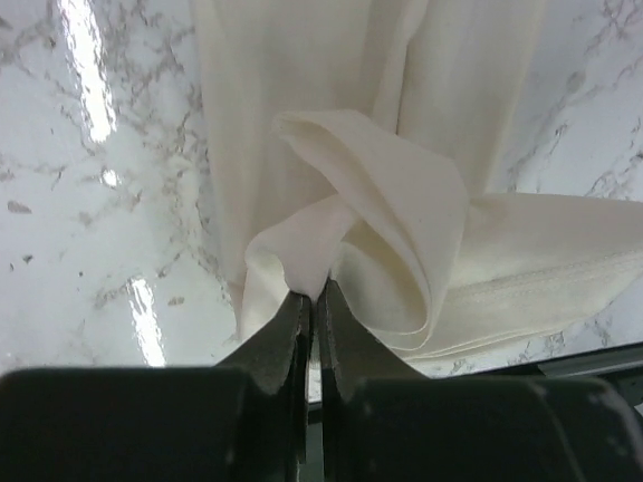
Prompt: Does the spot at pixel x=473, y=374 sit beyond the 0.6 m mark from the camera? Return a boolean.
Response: False

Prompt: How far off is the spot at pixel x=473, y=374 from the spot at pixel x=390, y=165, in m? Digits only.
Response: 0.339

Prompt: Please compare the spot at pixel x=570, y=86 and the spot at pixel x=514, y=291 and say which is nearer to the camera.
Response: spot at pixel x=514, y=291

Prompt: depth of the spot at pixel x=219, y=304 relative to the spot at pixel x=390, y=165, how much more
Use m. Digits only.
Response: 0.139

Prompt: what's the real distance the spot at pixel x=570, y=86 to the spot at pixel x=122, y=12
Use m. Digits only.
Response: 0.251

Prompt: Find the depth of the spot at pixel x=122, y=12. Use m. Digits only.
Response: 0.185

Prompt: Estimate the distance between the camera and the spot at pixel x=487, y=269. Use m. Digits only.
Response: 0.165

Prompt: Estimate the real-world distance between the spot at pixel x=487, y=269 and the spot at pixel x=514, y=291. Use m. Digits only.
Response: 0.014

